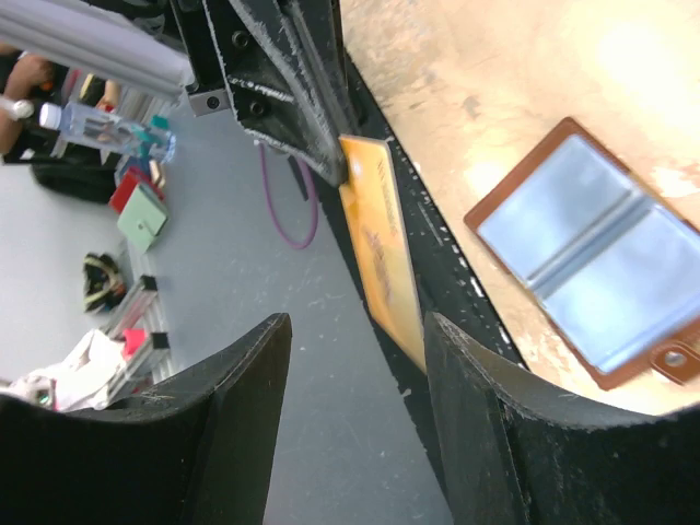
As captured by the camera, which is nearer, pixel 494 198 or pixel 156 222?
pixel 494 198

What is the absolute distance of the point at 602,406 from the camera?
67mm

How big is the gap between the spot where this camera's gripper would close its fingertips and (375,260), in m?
0.025

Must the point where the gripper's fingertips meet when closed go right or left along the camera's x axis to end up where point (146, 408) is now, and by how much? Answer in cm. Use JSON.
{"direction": "left", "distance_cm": 3.2}

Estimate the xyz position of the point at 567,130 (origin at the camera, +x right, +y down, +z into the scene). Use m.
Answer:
(0.141, -0.094, 0.289)

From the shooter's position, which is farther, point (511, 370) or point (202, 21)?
point (202, 21)

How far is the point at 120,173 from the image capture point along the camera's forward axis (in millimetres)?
808

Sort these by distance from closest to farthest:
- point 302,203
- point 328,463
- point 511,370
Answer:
point 511,370 < point 328,463 < point 302,203

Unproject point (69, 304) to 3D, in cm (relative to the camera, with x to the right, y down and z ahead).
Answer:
(-155.7, 19.1, 229.2)

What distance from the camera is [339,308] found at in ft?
1.427

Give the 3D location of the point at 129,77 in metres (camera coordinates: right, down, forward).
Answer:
(-0.355, -0.298, 0.659)

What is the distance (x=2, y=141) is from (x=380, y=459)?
5.748 feet

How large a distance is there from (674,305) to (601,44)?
181 millimetres

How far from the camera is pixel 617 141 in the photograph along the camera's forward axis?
281 mm

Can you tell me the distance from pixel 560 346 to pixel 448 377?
0.743 feet

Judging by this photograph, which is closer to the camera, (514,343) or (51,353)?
(514,343)

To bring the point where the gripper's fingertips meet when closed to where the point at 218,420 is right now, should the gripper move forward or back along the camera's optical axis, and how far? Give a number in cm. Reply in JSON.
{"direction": "back", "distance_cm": 7.4}

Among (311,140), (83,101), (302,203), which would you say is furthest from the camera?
(83,101)

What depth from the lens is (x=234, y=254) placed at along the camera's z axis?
0.572 meters

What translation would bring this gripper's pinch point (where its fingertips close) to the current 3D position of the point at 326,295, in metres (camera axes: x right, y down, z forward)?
(-0.032, 0.010, 0.299)

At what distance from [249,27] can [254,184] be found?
40.8 centimetres

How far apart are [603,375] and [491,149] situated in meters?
0.184

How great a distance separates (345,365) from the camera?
0.425 meters

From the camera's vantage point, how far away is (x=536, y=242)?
300 millimetres

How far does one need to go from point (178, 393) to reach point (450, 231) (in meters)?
0.310

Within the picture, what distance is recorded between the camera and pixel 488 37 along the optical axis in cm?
34.8

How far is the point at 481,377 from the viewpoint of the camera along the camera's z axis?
0.086 m
